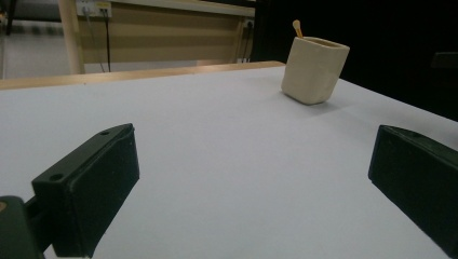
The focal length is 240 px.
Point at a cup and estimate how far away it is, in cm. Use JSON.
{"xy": [317, 57], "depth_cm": 39.6}
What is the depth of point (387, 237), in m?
0.21
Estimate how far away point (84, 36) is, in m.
1.32
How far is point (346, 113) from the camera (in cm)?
43.5
